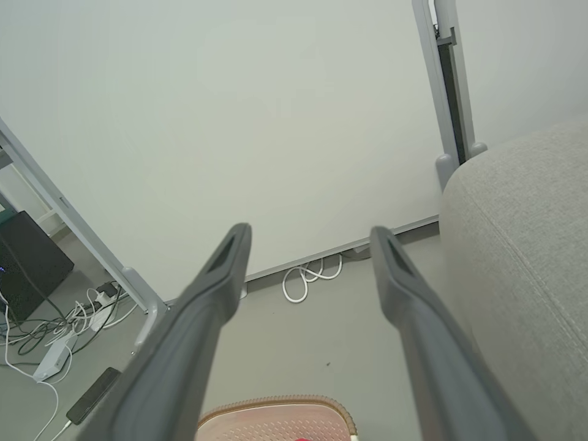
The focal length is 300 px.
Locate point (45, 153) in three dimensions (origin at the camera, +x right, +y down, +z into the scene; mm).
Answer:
(-619, -167, 758)

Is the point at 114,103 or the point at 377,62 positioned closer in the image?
the point at 377,62

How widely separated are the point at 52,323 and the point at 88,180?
1.030 meters

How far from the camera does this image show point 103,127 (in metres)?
0.714

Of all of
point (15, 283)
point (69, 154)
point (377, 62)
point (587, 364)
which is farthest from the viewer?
point (15, 283)

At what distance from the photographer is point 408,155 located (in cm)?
69.7

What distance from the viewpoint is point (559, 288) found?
22.1cm

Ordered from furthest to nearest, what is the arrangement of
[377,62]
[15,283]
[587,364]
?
[15,283] → [377,62] → [587,364]

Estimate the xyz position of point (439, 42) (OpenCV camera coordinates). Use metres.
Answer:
(0.294, -0.362, 0.577)

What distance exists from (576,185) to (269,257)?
2.359 feet

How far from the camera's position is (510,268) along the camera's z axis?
0.273m

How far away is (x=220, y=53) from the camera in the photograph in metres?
0.615

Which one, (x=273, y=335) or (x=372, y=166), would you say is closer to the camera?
(x=372, y=166)

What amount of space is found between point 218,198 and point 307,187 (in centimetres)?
23.4

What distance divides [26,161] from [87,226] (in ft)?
0.704

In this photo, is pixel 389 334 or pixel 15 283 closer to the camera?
pixel 389 334

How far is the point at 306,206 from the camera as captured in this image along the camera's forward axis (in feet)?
2.584

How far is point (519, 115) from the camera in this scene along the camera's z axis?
0.632 metres

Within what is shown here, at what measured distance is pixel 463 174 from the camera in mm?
426

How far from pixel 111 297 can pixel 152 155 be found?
893 mm

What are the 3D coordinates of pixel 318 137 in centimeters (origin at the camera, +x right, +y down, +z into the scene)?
(5.5, -19.4, 69.1)

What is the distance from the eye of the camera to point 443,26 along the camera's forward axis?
56.1cm

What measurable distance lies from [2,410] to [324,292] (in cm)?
119.5
